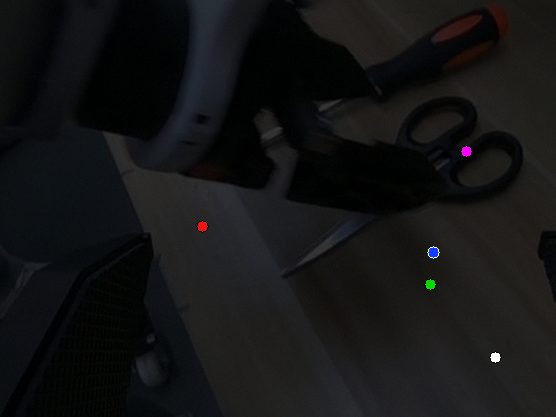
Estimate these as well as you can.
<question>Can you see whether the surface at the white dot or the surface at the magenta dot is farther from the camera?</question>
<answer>surface at the magenta dot</answer>
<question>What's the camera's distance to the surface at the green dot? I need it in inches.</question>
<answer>10.7</answer>
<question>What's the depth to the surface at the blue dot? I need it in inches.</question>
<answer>11.0</answer>
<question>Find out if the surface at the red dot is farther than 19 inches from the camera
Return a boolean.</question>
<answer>False</answer>
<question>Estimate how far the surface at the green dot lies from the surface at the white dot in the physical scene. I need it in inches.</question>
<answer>1.7</answer>
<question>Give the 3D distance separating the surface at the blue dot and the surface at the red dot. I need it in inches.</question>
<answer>4.8</answer>
